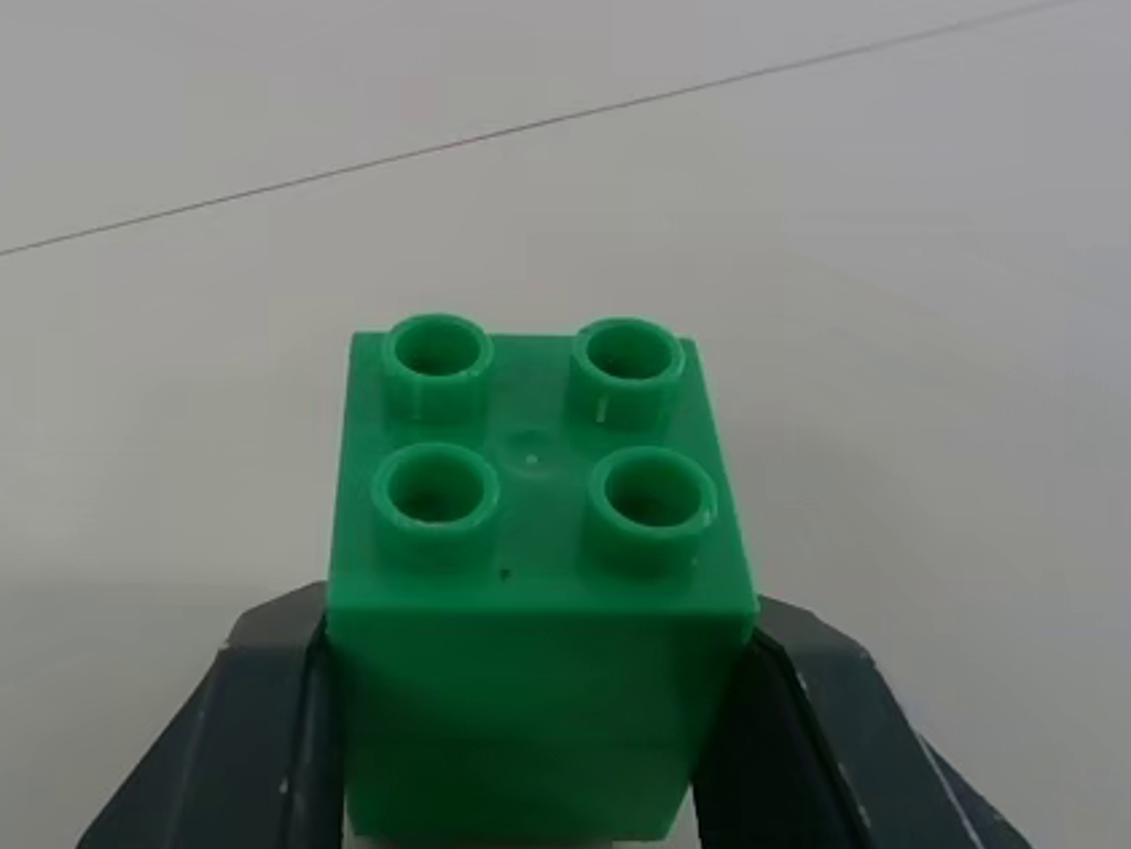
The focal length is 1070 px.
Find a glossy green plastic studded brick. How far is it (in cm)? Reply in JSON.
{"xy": [527, 578], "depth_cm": 7.8}
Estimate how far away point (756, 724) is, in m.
0.078
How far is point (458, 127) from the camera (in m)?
0.190
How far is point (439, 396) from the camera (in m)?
0.086
